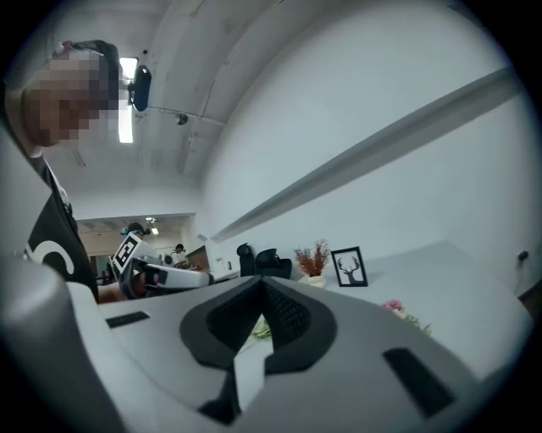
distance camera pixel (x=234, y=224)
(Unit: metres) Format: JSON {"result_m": 1.85}
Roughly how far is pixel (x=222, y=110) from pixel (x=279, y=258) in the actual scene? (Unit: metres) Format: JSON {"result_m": 2.23}
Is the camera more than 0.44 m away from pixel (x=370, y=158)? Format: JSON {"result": true}
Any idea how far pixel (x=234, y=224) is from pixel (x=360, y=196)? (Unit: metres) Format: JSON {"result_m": 1.59}
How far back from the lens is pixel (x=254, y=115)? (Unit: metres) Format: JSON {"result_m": 1.27}
